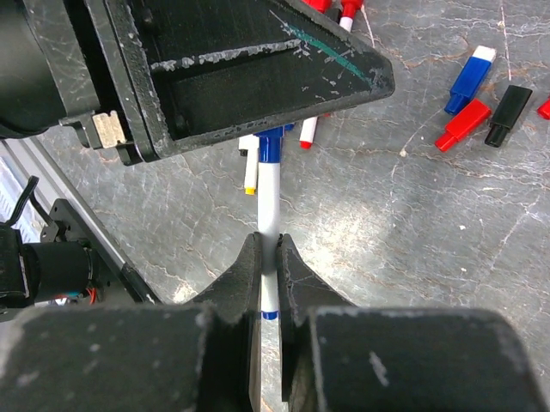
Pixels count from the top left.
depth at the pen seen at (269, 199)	5.5 in
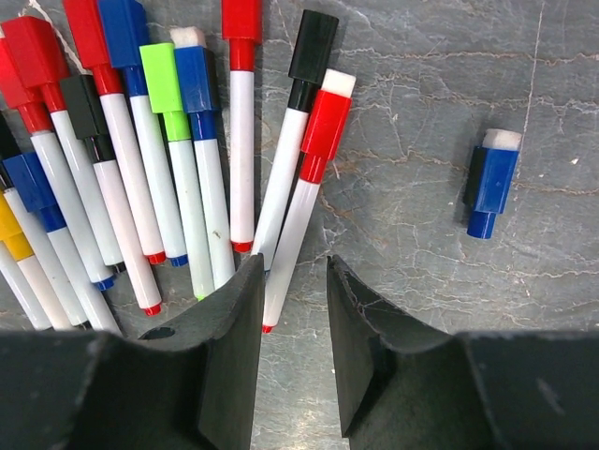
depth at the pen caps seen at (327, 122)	5.3 in
